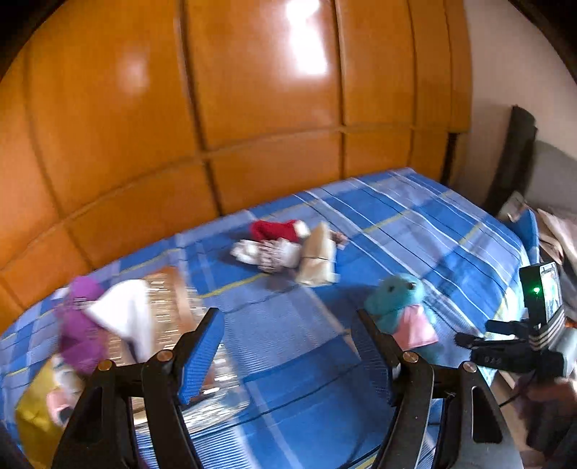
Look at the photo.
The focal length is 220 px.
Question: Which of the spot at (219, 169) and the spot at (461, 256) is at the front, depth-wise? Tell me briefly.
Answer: the spot at (461, 256)

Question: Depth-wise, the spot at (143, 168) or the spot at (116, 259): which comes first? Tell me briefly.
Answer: The nearer one is the spot at (143, 168).

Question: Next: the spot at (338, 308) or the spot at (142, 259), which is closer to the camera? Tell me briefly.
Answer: The spot at (338, 308) is the nearer one.

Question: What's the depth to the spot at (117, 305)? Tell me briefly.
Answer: Roughly 6.1 in.

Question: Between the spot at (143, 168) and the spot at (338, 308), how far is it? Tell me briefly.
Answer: ~18.1 in

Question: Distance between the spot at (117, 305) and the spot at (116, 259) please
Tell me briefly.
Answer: approx 15.6 in

